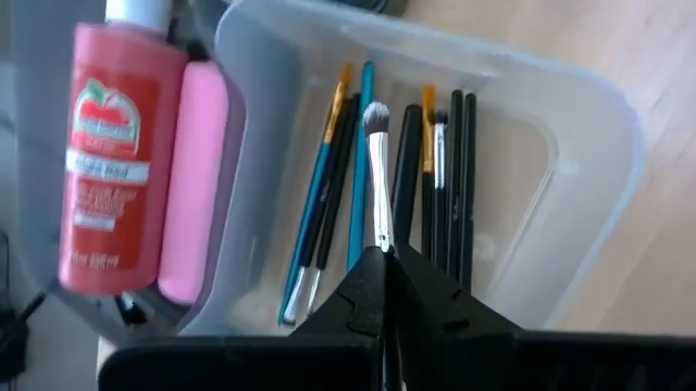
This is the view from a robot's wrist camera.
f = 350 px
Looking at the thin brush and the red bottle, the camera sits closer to the thin brush.
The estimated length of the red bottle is 14 centimeters.
